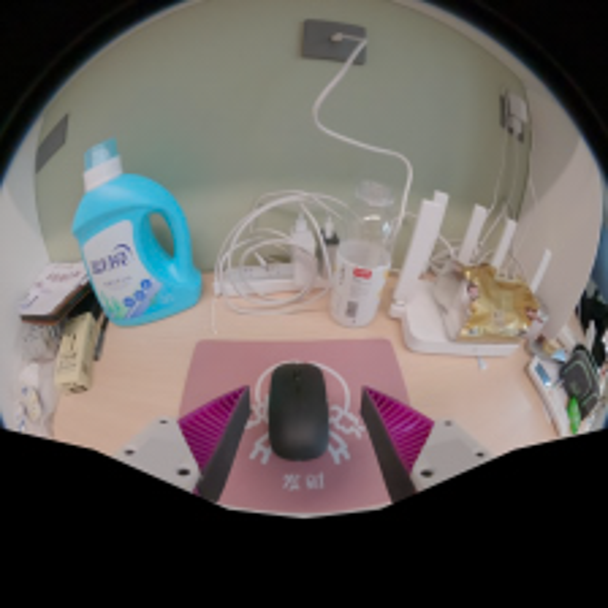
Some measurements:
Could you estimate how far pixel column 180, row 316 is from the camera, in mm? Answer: 324
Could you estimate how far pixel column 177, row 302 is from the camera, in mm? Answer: 315
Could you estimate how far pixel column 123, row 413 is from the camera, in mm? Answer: 198
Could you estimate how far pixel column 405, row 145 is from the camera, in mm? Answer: 274
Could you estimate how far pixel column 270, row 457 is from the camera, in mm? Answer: 193
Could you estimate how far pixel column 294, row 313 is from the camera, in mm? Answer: 337
